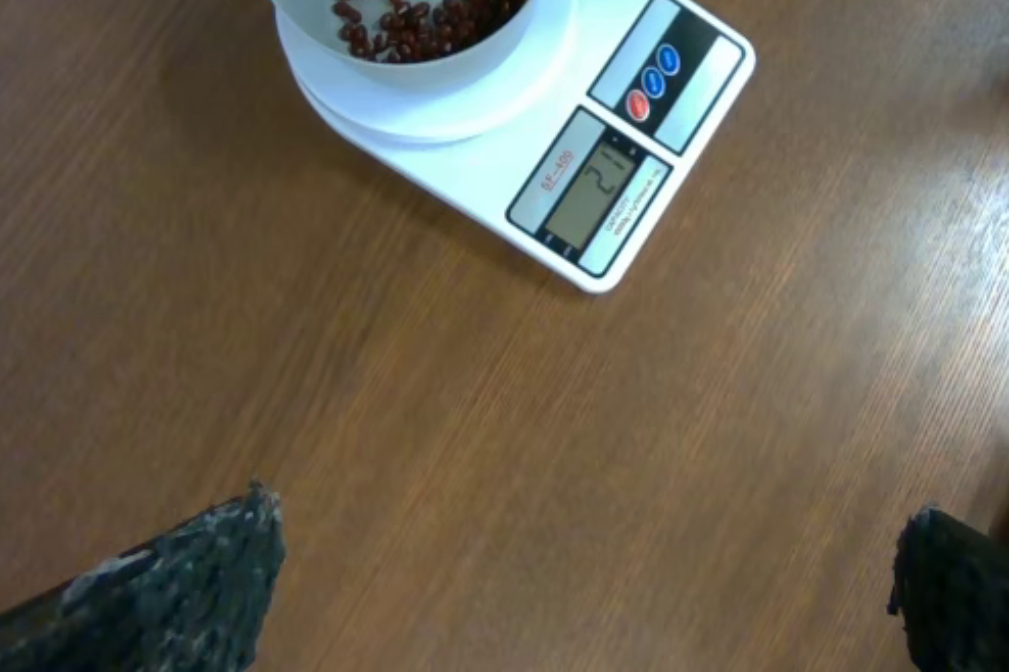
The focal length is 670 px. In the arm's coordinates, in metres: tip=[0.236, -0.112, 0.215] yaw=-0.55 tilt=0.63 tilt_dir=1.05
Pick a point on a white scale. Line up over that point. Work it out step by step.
White scale: pixel (556, 121)
Where the gripper would land: (605, 458)
Offset right in the picture ≈ -0.026 m
Offset up in the picture ≈ 0.160 m
Picture right, in the arm's axes = (cos(yaw), sin(yaw)) = (cos(-0.55), sin(-0.55)) = (0.853, -0.523)
Picture up, in the arm's axes = (-sin(yaw), cos(yaw)) = (0.523, 0.853)
Move = offset right * picture right + offset up * picture up = -0.026 * (0.853, -0.523) + 0.160 * (0.523, 0.853) = (0.062, 0.150) m
Goal = tip + move = (0.236, -0.112) + (0.062, 0.150) = (0.298, 0.038) m
Length of the move = sqrt(0.062^2 + 0.150^2) = 0.162 m
Lined up before moving (within 0.02 m)? 0.162 >= 0.02, so no
